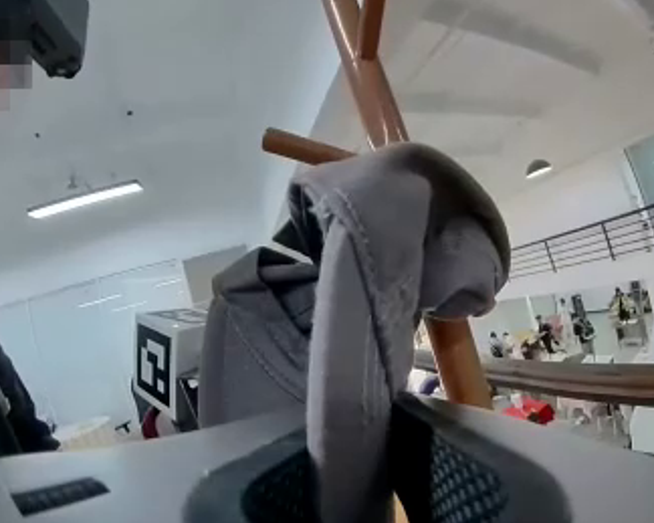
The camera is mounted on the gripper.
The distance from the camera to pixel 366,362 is 3.3 in.
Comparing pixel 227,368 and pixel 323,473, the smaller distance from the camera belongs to pixel 323,473.
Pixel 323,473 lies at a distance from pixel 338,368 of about 1.2 in.
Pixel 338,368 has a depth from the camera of 3.2 in.
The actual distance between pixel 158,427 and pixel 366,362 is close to 8.6 in.
